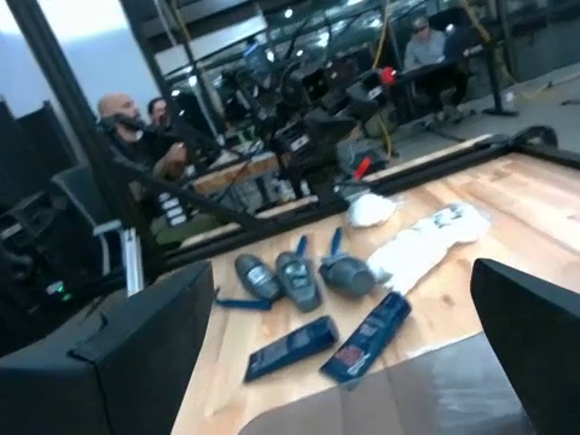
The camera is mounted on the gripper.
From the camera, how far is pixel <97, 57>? 304 cm
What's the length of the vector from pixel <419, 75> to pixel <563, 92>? 170 cm
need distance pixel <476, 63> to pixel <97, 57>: 384 cm
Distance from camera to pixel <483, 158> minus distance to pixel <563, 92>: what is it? -338 cm
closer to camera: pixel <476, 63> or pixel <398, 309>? pixel <398, 309>
